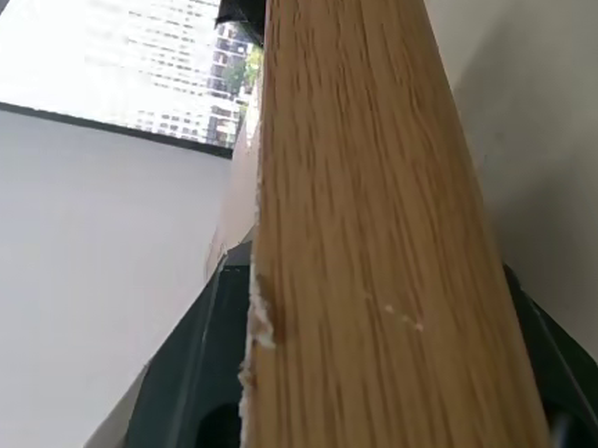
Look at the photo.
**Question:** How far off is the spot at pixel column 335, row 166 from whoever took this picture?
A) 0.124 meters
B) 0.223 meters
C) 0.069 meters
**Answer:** C)

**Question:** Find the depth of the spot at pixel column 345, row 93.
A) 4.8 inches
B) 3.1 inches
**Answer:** B)

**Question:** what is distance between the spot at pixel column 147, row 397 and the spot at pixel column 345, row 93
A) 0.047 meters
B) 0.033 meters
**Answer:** A)

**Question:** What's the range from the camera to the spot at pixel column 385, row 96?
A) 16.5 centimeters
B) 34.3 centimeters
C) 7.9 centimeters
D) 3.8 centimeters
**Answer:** C)

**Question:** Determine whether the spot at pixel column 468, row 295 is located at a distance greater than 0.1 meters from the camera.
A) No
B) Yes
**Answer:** A)

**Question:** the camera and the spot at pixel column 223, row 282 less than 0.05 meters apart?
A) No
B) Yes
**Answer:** A)

